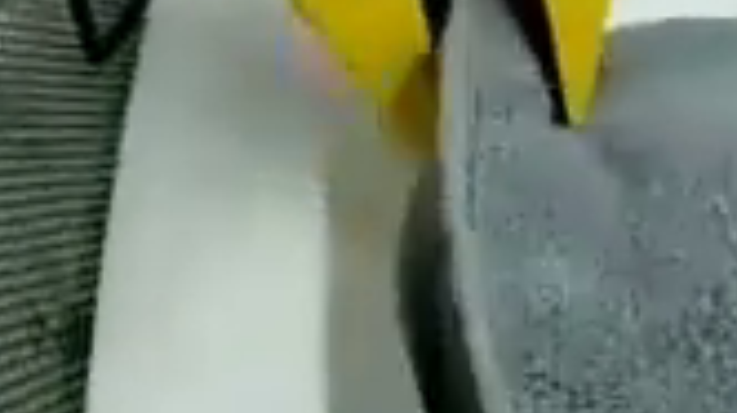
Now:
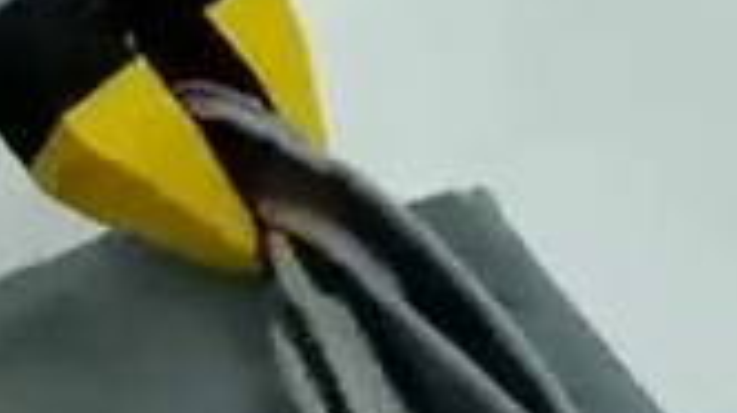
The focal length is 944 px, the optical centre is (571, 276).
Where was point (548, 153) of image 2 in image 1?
out of view
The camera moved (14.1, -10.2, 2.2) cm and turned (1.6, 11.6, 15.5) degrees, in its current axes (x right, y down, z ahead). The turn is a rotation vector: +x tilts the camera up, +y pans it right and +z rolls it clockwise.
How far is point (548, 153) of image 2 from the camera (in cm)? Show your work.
Same point in image 1: out of view, so can't triangulate
Depth by eye ≈ 31.2 cm
